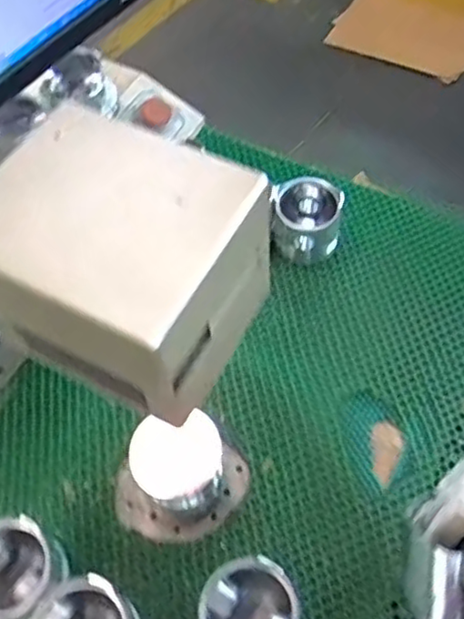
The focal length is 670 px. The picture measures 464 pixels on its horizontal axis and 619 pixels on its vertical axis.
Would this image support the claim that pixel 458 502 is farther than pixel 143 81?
No

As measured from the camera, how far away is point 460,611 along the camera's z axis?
0.525 meters

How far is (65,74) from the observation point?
2.676 ft

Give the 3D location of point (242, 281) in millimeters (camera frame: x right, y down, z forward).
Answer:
(5, -13, 320)

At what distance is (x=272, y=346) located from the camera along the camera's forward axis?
2.415 feet

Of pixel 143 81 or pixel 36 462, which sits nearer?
pixel 36 462

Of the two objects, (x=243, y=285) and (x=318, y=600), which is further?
(x=318, y=600)

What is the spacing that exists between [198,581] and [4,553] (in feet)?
0.551

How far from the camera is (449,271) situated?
0.777 m

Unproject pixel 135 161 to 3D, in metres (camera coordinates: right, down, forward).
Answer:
(-0.044, -0.067, 0.302)

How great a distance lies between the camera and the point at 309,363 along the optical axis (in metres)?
0.724

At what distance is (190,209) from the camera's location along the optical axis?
0.287 m

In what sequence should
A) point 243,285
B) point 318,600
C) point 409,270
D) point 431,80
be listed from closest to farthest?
point 243,285 < point 318,600 < point 409,270 < point 431,80

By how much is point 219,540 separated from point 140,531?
7.5 centimetres

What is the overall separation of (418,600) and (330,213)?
0.414 metres

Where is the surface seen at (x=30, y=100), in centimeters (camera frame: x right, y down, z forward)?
(-23.4, -24.4, 77.6)

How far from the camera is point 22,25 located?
0.562 metres

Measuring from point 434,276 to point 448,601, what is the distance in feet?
1.222

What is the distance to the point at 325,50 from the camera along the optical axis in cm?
255.1

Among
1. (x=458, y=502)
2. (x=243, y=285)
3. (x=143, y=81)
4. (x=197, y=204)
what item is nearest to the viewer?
(x=197, y=204)

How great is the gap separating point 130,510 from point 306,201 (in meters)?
0.387

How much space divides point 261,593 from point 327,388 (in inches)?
8.39

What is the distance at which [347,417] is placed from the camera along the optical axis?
679 mm
